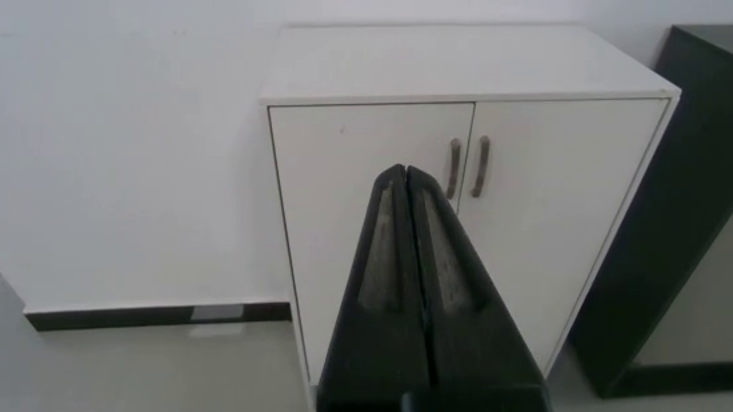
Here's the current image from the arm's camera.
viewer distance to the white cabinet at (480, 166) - 544 mm
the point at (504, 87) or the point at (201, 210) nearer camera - the point at (504, 87)
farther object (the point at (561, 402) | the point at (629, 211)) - the point at (561, 402)
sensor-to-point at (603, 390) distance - 941 mm
